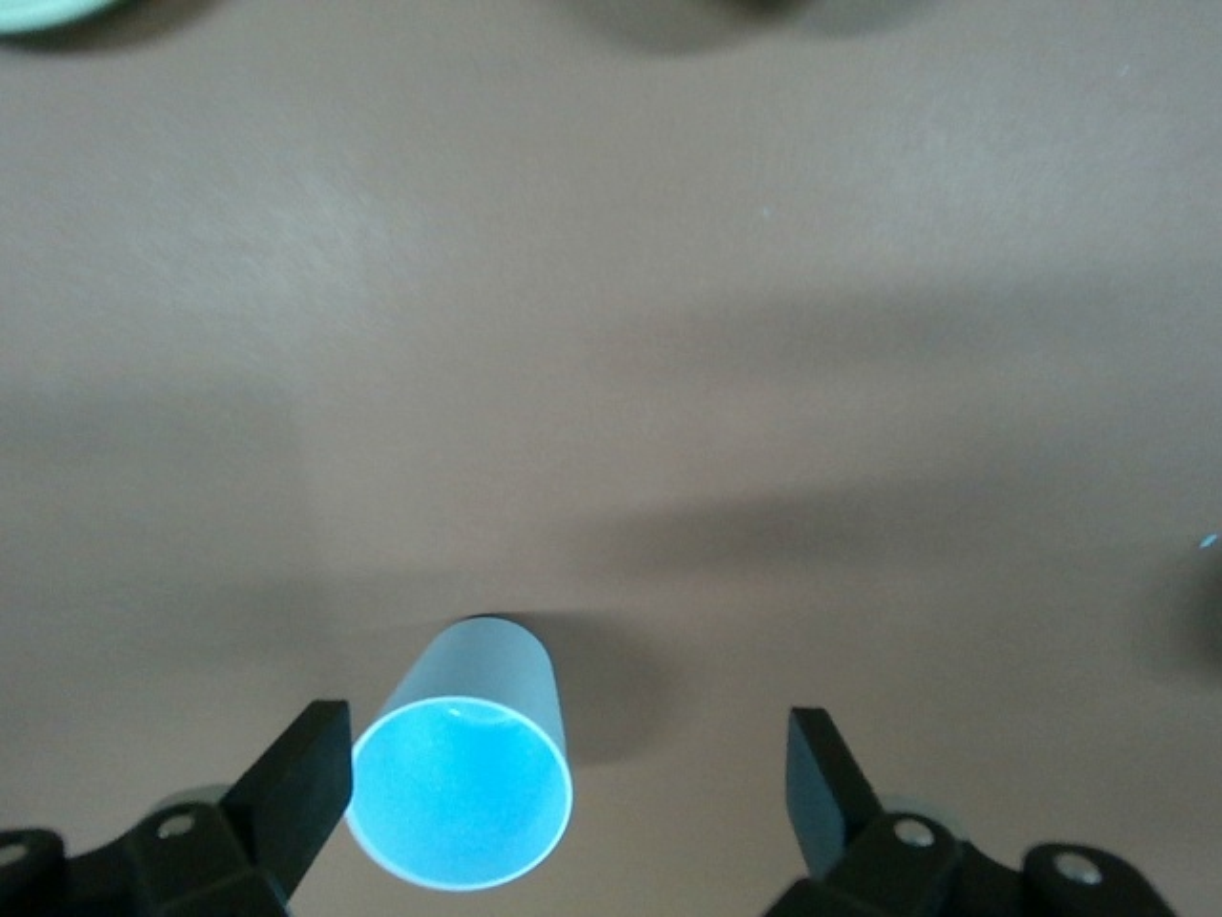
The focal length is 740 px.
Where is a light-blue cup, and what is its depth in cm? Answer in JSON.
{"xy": [461, 807], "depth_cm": 28.1}
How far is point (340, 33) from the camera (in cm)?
26.4
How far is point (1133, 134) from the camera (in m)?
0.281
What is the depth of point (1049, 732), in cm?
34.6
